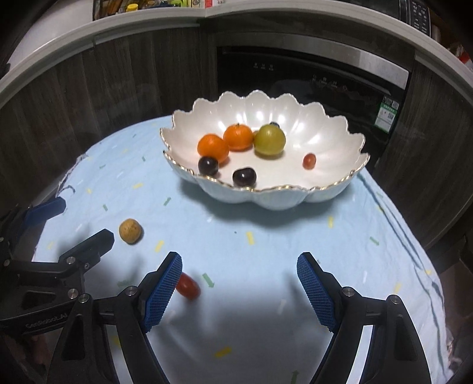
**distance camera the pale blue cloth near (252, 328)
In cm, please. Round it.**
About 12 cm

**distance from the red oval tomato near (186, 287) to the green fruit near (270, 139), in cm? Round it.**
About 21 cm

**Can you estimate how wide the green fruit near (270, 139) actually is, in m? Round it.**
About 0.04 m

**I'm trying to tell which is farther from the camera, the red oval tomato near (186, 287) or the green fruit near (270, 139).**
The green fruit

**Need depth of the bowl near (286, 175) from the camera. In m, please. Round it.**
About 0.24 m

